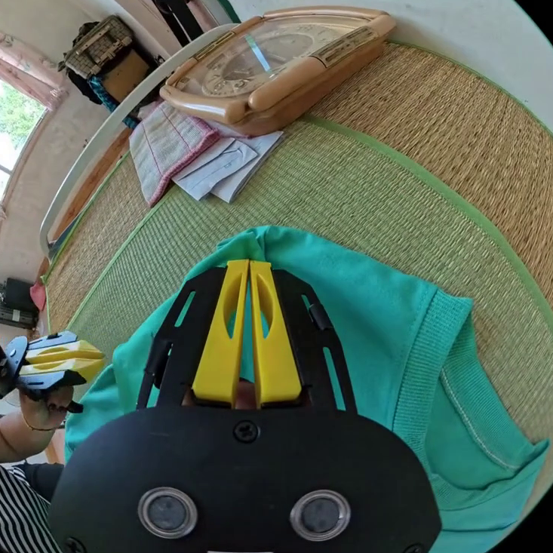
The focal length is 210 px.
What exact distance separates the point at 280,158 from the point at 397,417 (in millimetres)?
293

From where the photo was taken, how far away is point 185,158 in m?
0.280

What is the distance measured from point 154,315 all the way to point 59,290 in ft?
1.716

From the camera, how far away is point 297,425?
0.048 meters

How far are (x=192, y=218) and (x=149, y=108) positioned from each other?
1.699m

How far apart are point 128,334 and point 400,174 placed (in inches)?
16.16

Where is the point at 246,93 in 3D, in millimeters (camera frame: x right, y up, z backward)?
(-36, 278, -243)

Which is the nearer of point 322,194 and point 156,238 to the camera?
point 322,194

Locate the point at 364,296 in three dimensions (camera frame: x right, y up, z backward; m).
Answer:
(0.070, -0.016, -0.161)

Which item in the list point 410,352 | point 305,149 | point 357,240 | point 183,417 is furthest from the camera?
point 305,149

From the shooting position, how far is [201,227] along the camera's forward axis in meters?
0.250

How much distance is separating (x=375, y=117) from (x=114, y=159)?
2754 millimetres

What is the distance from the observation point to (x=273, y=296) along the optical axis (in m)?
0.093

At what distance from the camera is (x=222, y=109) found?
20.4 centimetres

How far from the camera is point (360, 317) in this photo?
0.160m

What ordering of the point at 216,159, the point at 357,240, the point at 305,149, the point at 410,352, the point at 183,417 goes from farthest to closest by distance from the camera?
the point at 216,159 → the point at 305,149 → the point at 357,240 → the point at 410,352 → the point at 183,417

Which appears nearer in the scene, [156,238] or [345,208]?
[345,208]

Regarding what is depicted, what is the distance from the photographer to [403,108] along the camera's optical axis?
192 mm

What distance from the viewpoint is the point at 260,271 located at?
4.26 inches

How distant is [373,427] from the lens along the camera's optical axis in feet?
0.161

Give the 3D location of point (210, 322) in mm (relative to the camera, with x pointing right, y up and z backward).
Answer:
(-26, -18, -78)

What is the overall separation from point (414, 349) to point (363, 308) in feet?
0.170

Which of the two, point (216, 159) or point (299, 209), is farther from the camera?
point (216, 159)
